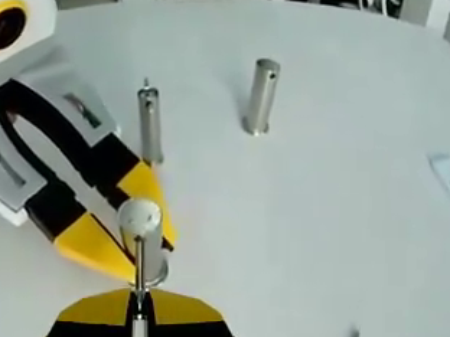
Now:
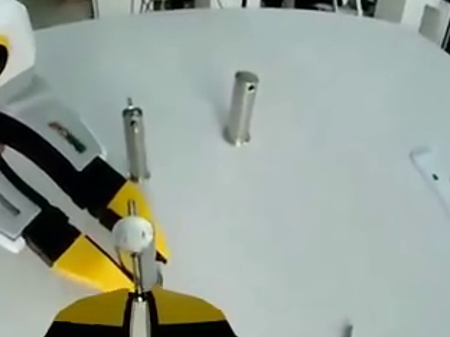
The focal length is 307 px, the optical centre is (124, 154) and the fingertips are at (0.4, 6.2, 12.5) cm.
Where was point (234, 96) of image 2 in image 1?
[255, 84]
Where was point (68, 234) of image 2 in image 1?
[73, 210]
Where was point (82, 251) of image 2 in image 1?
[86, 229]
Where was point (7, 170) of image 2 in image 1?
[17, 140]
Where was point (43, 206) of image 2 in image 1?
[50, 179]
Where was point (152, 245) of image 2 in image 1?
[158, 230]
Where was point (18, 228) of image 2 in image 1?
[21, 199]
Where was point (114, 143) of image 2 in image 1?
[129, 123]
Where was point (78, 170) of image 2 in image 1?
[90, 146]
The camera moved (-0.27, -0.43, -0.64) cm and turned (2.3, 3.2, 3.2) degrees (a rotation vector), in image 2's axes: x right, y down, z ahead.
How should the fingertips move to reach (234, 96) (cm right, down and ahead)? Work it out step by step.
Same point in image 1: (255, 84)
Lens distortion: too large to triangulate
Depth ≈ 23.5 cm
Right of the camera ≈ 8.9 cm
Down from the camera ≈ -4.8 cm
From the fingertips = (right, down, depth) − fingertips = (8.9, -4.8, 23.5) − (0.4, 6.2, 12.5) = (8.5, -11.0, 11.0) cm
Between the fingers? no
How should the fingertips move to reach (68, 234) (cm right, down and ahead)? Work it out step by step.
Same point in image 1: (73, 210)
Lens distortion: too large to triangulate
Depth ≈ 14.4 cm
Right of the camera ≈ -2.7 cm
Down from the camera ≈ 3.9 cm
From the fingertips = (right, down, depth) − fingertips = (-2.7, 3.9, 14.4) − (0.4, 6.2, 12.5) = (-3.1, -2.3, 1.9) cm
Between the fingers? no
